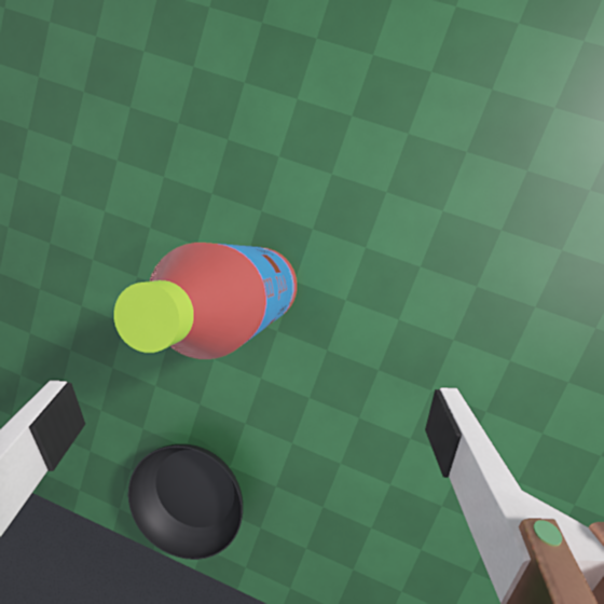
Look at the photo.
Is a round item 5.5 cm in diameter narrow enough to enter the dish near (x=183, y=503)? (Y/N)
Y

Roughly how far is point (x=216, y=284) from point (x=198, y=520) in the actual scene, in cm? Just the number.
29.7

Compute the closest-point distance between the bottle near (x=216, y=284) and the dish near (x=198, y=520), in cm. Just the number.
12.4

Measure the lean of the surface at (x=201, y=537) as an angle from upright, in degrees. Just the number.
43

